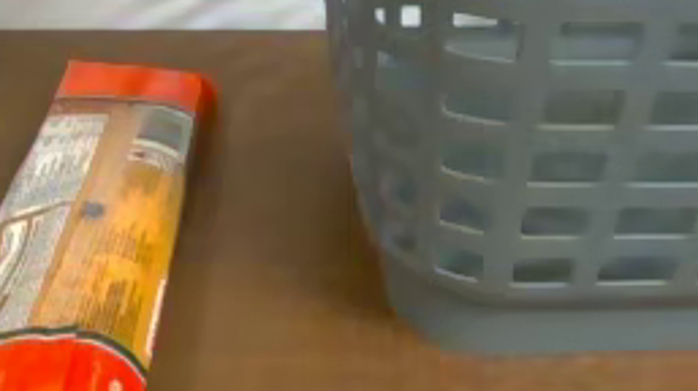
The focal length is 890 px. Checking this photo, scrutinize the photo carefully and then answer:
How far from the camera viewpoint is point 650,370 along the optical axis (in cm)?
35.6

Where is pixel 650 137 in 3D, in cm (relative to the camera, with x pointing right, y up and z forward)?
(9.0, 1.8, 27.6)

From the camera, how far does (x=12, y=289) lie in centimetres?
31.8

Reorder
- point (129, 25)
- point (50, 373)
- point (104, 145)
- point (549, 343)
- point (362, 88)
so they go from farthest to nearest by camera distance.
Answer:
1. point (129, 25)
2. point (104, 145)
3. point (549, 343)
4. point (362, 88)
5. point (50, 373)

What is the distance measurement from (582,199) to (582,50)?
5.6cm

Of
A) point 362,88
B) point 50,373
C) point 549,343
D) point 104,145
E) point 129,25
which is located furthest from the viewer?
point 129,25

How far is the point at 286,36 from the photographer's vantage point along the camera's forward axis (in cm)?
60.8

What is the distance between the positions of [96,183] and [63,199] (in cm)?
1.6

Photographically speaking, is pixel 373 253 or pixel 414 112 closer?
pixel 414 112

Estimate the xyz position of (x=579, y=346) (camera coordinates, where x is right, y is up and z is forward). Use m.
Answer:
(0.089, -0.058, 0.356)

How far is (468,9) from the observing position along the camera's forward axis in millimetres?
247

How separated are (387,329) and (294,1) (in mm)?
316

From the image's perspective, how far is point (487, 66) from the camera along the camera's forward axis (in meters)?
0.26

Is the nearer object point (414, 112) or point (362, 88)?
point (414, 112)

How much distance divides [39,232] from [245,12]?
30.5 centimetres

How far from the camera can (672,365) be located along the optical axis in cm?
36.0

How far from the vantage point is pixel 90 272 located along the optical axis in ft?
1.07

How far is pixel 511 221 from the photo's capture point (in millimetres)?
300

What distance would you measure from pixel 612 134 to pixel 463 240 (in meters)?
0.06

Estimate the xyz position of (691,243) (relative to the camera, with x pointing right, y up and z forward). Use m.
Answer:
(0.116, -0.016, 0.315)

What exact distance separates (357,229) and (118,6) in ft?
0.94

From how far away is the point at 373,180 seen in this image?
0.33 metres
